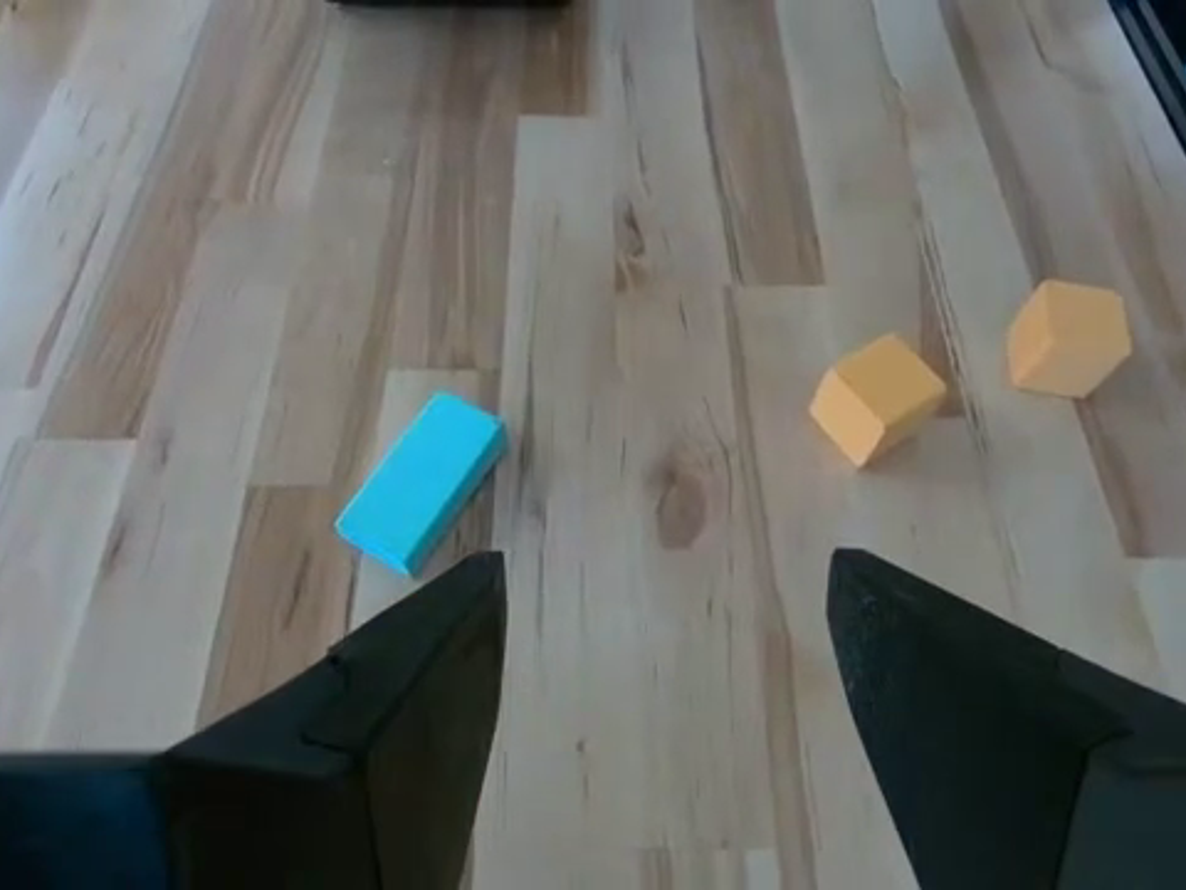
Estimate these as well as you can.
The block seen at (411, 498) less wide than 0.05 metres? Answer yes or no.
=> yes
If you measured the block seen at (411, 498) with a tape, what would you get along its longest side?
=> 0.062 metres
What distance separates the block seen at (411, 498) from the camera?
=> 0.264 metres
